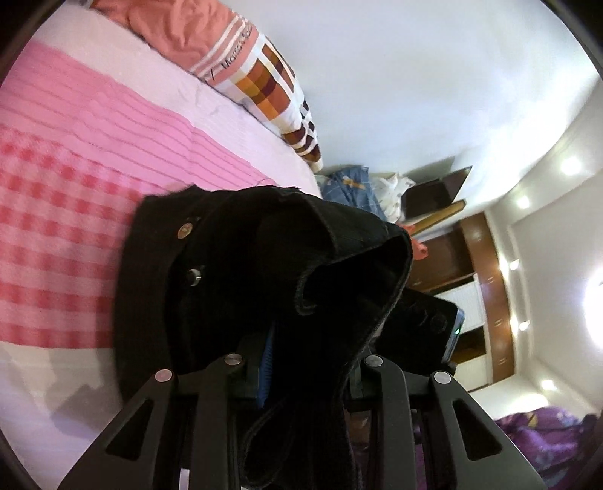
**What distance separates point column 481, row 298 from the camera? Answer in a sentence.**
From where the picture was taken, point column 481, row 298 is about 320.8 centimeters away.

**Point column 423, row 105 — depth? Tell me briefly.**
The depth of point column 423, row 105 is 72.3 centimeters.

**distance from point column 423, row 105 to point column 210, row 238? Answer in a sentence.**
The straight-line distance between point column 423, row 105 and point column 210, row 238 is 102.5 centimeters.

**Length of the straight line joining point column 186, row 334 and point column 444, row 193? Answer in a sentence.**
The distance separating point column 186, row 334 and point column 444, row 193 is roughly 200.8 centimeters.

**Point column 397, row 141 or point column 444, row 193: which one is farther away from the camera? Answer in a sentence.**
In terms of distance to the camera, between point column 397, row 141 and point column 444, row 193 the larger belongs to point column 444, row 193.

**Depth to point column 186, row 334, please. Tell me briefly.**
The depth at point column 186, row 334 is 11.1 centimeters.

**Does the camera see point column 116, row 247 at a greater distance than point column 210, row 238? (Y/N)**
Y.

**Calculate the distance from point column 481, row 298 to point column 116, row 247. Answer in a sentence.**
Between point column 481, row 298 and point column 116, row 247, the distance is 463.0 centimeters.

